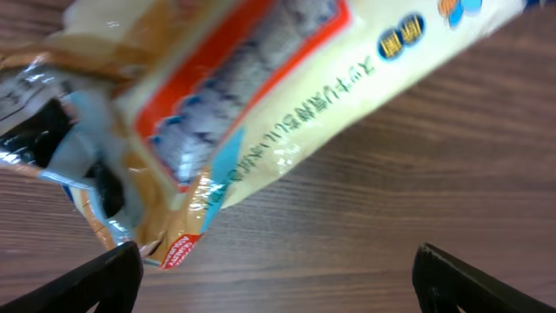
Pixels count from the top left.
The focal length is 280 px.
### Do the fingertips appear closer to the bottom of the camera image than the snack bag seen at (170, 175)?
Yes.

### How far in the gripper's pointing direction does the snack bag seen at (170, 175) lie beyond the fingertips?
1.4 centimeters.

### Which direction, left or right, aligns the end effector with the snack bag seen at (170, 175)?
Left.

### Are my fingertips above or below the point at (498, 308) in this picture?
Above.

